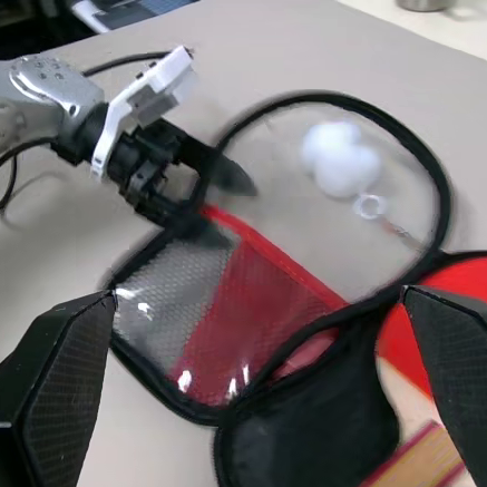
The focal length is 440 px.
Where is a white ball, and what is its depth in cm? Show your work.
Pixel: (341, 159)
Edge pixels: (317, 183), (379, 159)
Size in the image = √((379 - 317)² + (183 - 159)²) = 66 px
True size ≈ 5.4 cm
Distance from the camera = focal length · true size / size in the image = 440 · 5.4 / 66 = 36.0 cm
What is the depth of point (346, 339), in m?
0.27
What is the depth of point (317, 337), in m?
0.27
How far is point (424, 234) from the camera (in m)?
0.33
